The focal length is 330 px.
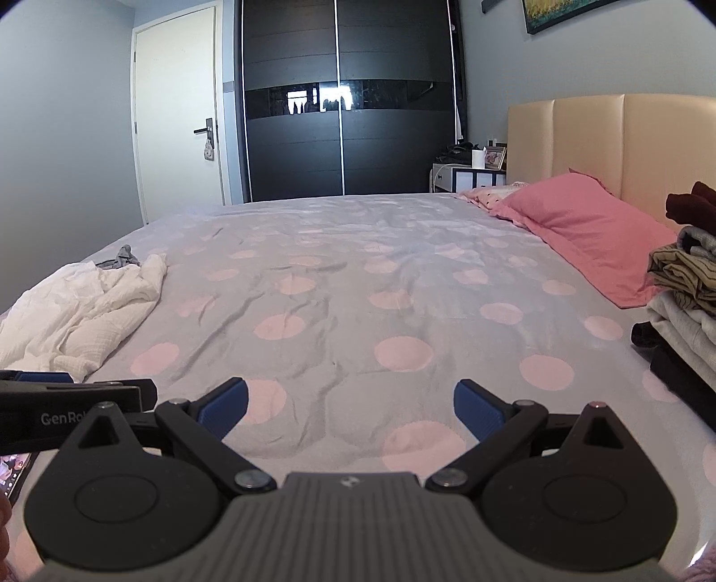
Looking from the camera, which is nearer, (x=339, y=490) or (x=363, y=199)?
(x=339, y=490)

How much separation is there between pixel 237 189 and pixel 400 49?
67.04 inches

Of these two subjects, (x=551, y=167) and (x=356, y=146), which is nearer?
(x=551, y=167)

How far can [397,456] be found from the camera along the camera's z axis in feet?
0.84

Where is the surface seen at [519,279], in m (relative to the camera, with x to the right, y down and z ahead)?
(0.318, -0.041, 0.594)

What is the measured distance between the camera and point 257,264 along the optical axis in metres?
0.71

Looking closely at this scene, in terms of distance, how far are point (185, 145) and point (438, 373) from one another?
2696 mm

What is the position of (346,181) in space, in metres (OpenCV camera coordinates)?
(-0.067, -0.923, 2.491)

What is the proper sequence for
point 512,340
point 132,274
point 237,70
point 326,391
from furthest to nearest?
1. point 237,70
2. point 132,274
3. point 512,340
4. point 326,391

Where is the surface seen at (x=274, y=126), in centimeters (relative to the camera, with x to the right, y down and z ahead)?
(-61.7, -133.7, 228.8)

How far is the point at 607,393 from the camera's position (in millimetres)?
291

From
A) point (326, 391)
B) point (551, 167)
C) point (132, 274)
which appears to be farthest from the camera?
point (551, 167)

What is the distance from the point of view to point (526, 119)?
136.9 centimetres

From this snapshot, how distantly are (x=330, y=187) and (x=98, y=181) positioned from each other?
5.935 ft

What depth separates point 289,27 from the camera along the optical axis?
6.325 ft

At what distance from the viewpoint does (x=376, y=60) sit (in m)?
2.09

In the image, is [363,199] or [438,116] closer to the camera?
[363,199]

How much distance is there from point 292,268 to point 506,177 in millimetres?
1623

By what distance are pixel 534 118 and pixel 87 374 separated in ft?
6.07

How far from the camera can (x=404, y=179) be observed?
2.49 metres

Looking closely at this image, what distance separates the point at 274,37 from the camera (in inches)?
77.11

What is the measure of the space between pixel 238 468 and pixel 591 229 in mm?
909

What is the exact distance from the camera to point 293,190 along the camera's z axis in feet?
8.25
